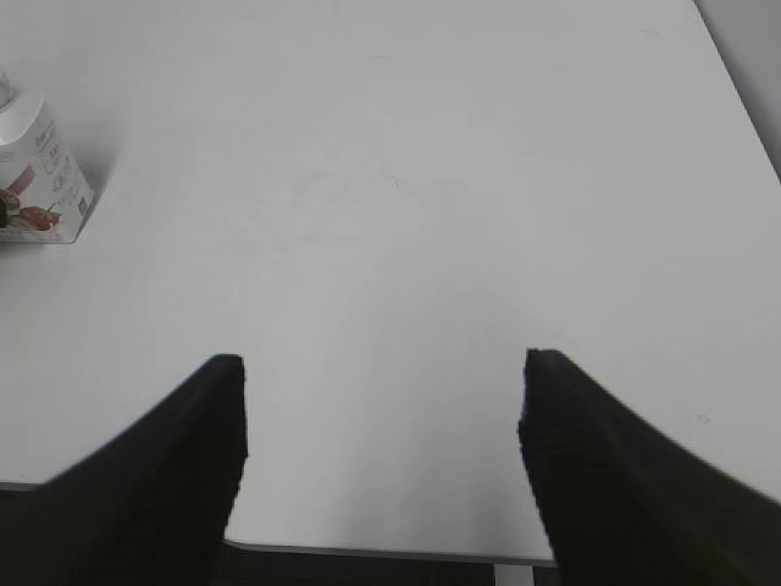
Which way is the bottle, left or right of the gripper jaws?
Answer: left
how far forward must the claw go to be level with the bottle
Answer: 27.8 centimeters
